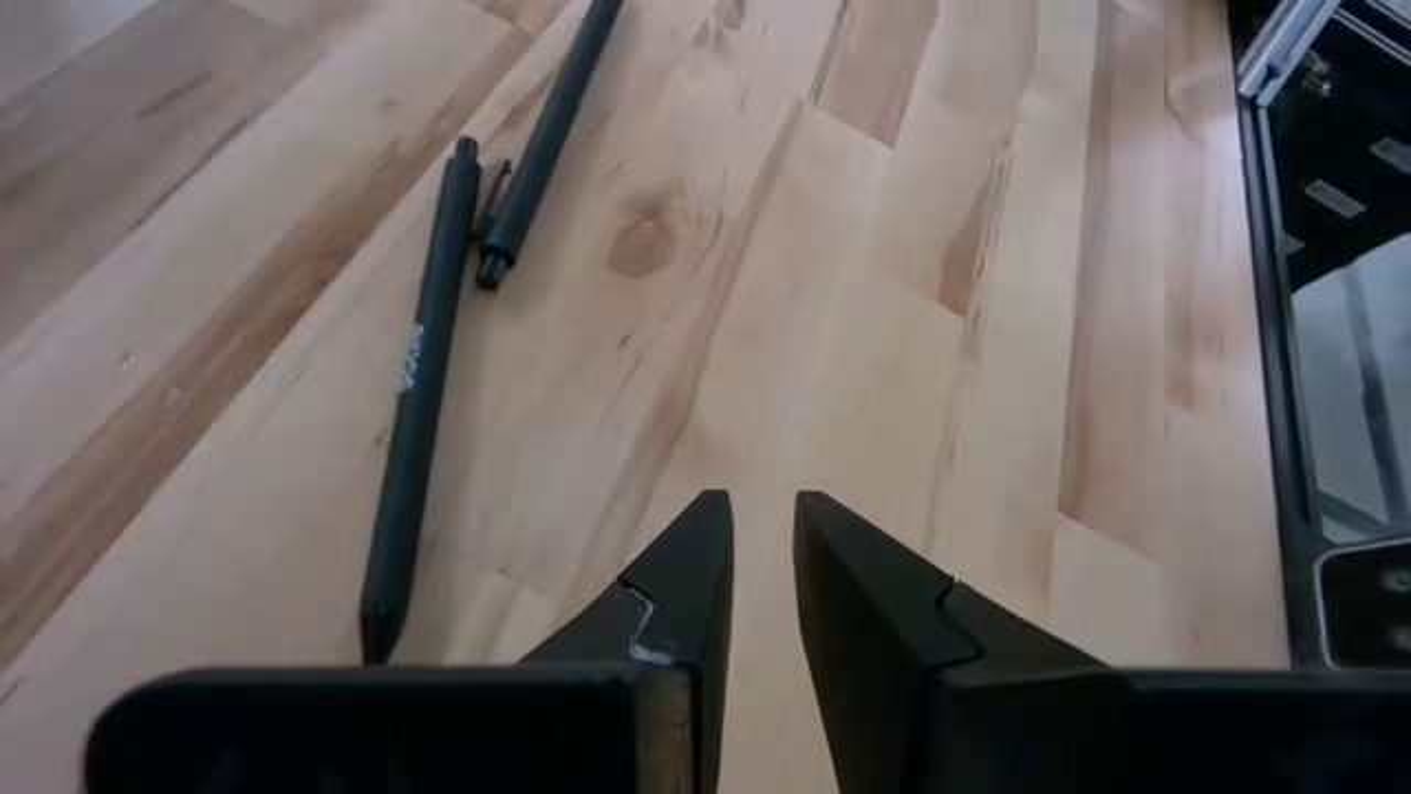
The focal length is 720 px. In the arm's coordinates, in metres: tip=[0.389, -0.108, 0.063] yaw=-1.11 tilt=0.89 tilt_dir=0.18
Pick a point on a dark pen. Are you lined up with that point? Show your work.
Dark pen: pixel (384, 605)
Going straight down, the gripper lands at: (651, 624)
Error right in the picture ~ -0.060 m
Error up in the picture ~ -0.002 m
Picture right, in the arm's axes = (cos(yaw), sin(yaw)) = (cos(-1.11), sin(-1.11)) = (0.445, -0.896)
Picture up, in the arm's axes = (-sin(yaw), cos(yaw)) = (0.896, 0.445)
Move = error right * picture right + error up * picture up = -0.060 * (0.445, -0.896) + (-0.002) * (0.896, 0.445) = (-0.028, 0.053) m
Target = tip + move = (0.389, -0.108) + (-0.028, 0.053) = (0.361, -0.055) m
Length of the move = sqrt((-0.028)**2 + 0.053**2) = 0.060 m
Lined up (within 0.02 m)? 0.060 >= 0.02, so no
